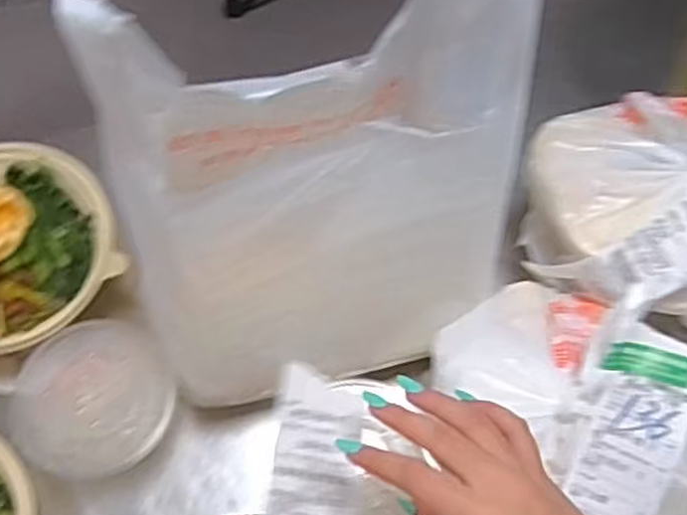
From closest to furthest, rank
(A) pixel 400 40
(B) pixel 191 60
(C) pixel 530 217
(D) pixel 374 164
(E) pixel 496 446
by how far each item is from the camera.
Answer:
1. (E) pixel 496 446
2. (D) pixel 374 164
3. (A) pixel 400 40
4. (C) pixel 530 217
5. (B) pixel 191 60

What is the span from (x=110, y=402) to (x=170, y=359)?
0.193ft

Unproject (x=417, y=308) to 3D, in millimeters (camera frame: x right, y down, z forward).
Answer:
(52, 37, 555)

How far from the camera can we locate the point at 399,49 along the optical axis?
507 millimetres

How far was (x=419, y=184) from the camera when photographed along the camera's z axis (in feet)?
1.553

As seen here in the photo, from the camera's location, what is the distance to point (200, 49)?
5.655 feet

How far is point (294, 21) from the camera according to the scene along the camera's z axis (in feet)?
5.581

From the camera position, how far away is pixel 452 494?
0.374 meters

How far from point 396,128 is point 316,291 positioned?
128mm

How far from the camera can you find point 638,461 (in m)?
0.491

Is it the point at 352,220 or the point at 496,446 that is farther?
the point at 352,220

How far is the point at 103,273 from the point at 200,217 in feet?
0.664

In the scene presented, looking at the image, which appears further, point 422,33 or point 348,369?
point 348,369

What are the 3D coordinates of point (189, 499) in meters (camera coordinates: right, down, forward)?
(-0.116, 0.182, 0.577)

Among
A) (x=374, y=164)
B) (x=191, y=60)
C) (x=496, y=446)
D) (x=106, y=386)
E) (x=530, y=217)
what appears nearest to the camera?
(x=496, y=446)

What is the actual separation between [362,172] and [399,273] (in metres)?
0.095

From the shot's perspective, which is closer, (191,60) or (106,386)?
(106,386)

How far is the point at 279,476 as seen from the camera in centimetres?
46.2

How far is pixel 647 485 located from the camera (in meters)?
0.487

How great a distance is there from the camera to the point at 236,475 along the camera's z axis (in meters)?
0.585

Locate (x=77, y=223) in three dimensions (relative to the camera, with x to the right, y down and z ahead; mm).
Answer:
(-213, -27, 613)

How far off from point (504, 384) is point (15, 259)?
377 mm

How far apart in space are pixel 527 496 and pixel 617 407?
15.1 centimetres
